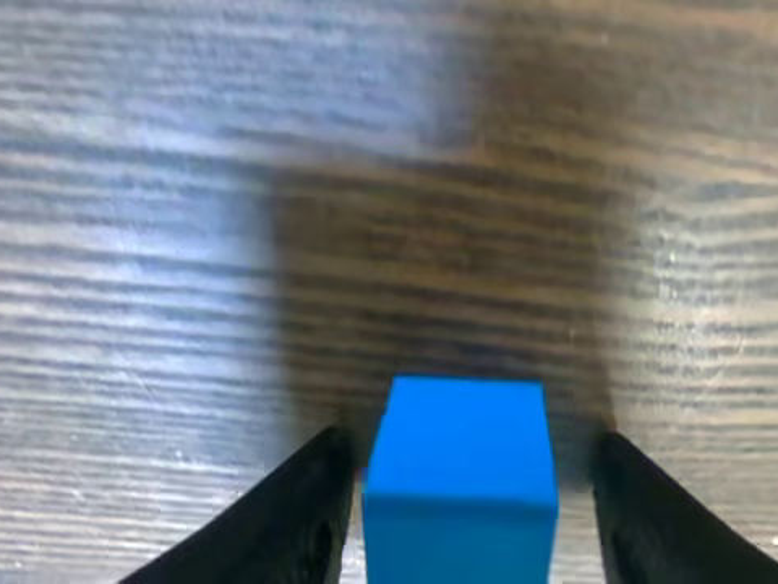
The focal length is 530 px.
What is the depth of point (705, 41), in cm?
7.1
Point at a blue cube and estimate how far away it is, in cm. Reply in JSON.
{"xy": [459, 485], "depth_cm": 6.9}
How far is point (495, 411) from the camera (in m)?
0.084
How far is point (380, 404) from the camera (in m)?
0.094
